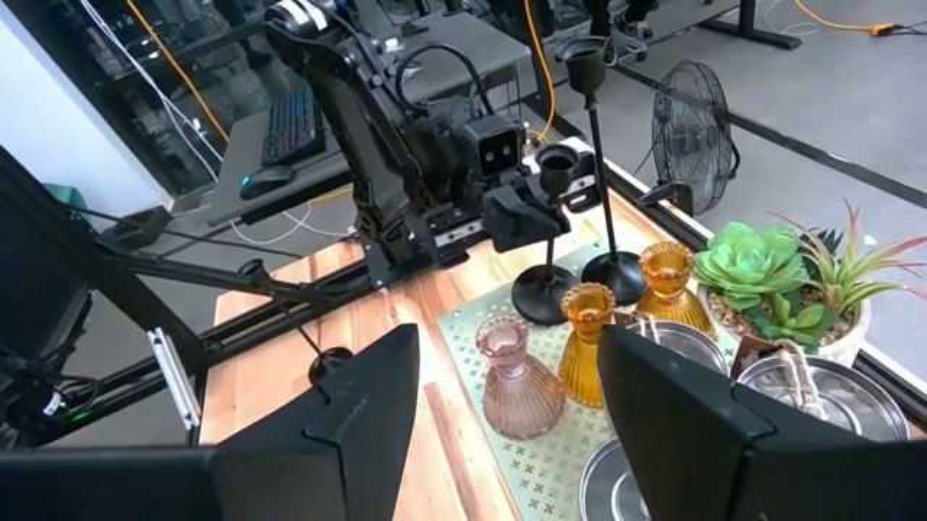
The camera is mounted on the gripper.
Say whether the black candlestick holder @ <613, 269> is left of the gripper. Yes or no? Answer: no
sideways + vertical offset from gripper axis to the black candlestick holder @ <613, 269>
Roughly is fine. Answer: right by 5in; down by 4in
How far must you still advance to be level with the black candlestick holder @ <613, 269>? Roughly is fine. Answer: 13in
